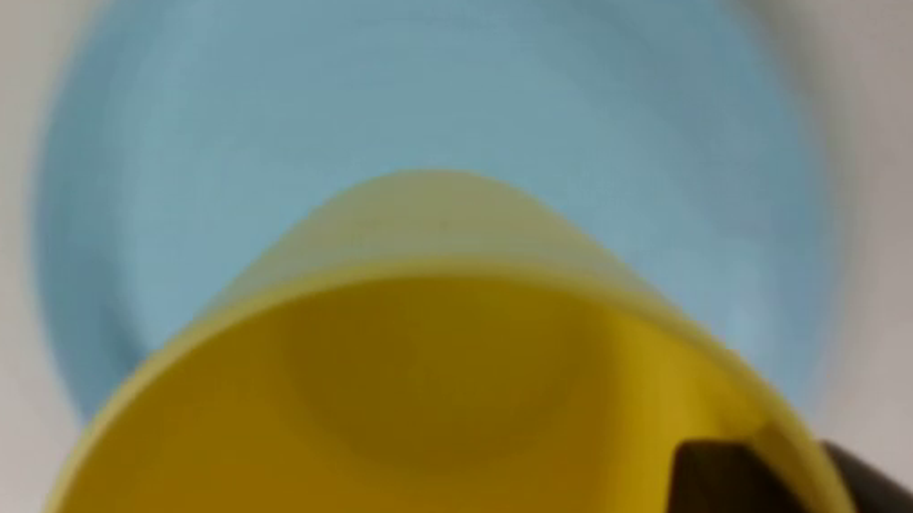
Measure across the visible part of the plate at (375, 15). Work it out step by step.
Actual size: about 20.2 cm
Opposite edges: (47, 137), (807, 126)
Apparent size = sqrt((807 - 47)^2 + (137 - 126)^2) = 760 px
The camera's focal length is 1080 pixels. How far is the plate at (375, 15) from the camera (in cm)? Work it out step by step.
Depth = focal length * actual size / apparent size = 1080 * 20.2 / 760 = 28.7 cm
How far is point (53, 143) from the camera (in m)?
0.298
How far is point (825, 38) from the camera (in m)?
0.294
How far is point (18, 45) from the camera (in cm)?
31.1
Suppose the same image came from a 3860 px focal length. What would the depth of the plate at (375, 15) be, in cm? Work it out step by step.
Depth = focal length * actual size / apparent size = 3860 * 20.2 / 760 = 102.6 cm
